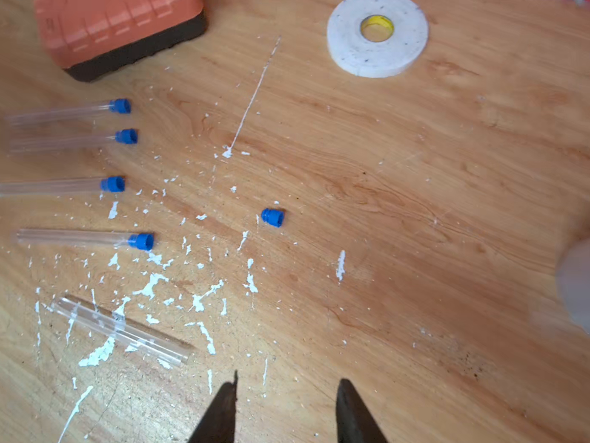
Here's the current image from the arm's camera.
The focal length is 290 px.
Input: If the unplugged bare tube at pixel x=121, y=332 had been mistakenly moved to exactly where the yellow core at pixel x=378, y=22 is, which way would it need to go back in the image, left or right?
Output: left
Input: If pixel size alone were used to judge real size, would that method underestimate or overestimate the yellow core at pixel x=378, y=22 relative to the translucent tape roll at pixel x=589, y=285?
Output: underestimate
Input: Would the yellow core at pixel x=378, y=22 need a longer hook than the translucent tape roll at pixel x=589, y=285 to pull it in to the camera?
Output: yes
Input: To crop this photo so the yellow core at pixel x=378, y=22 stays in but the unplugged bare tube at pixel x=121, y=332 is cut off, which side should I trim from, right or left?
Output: left
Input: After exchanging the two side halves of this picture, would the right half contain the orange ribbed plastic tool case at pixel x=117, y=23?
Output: yes
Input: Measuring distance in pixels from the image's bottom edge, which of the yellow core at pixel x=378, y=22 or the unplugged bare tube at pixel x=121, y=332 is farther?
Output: the yellow core
